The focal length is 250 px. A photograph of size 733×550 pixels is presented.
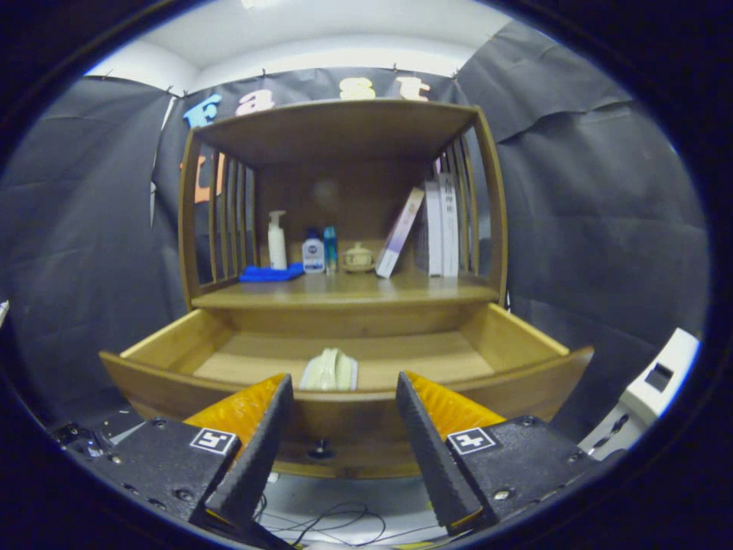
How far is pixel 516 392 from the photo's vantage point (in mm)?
152

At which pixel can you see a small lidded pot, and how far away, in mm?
(356, 259), 620 mm

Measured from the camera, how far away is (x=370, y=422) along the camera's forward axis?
150 millimetres

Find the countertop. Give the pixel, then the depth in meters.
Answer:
[422, 290], 0.413 meters

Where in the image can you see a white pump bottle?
(276, 240)

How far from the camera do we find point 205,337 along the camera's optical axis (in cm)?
35.3

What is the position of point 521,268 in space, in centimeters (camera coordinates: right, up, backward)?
(64.0, 3.3, -86.7)

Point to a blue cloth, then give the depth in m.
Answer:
(269,273), 0.555 m

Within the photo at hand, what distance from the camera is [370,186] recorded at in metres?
0.660

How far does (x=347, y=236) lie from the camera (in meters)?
0.685

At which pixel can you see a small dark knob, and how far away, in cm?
[319,448], 15.4 cm

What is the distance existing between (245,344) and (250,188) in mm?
511

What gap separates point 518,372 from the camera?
0.155m

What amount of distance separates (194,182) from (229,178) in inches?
7.68

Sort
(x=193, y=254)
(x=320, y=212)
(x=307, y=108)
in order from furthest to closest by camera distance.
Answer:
(x=320, y=212), (x=193, y=254), (x=307, y=108)

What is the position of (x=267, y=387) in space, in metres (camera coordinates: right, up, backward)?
(-0.055, -0.074, -0.117)

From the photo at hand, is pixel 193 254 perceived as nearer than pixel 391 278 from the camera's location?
Yes

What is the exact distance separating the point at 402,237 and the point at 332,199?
0.864 ft

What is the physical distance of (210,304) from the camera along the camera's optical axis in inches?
13.84

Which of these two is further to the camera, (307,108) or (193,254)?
(193,254)

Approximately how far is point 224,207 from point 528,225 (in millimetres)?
1026

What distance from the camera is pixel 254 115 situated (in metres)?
0.312
